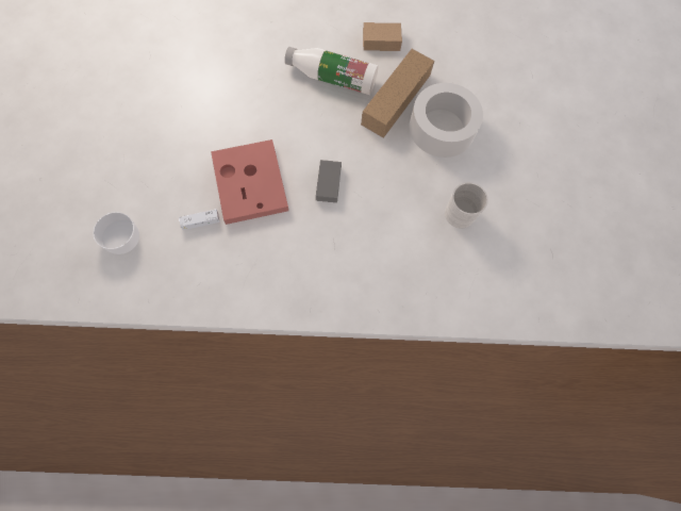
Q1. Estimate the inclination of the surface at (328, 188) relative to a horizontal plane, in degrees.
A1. 0°

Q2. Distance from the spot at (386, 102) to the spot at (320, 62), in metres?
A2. 0.13m

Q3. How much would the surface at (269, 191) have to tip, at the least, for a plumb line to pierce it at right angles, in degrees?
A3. 0°

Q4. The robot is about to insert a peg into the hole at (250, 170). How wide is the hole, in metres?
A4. 0.02m

